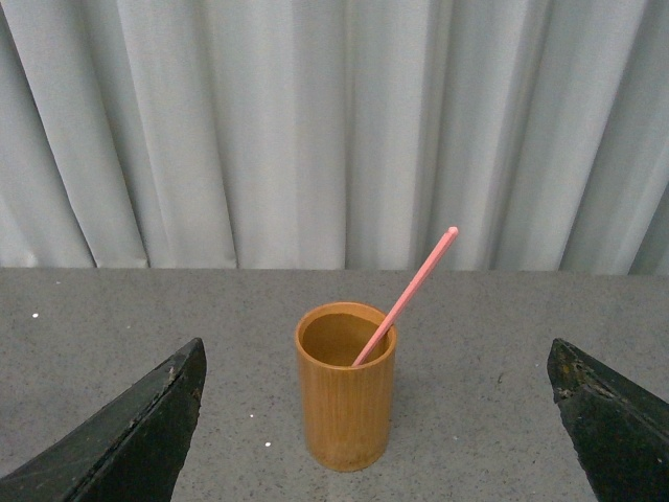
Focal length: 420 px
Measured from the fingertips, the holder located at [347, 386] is 22 cm away.
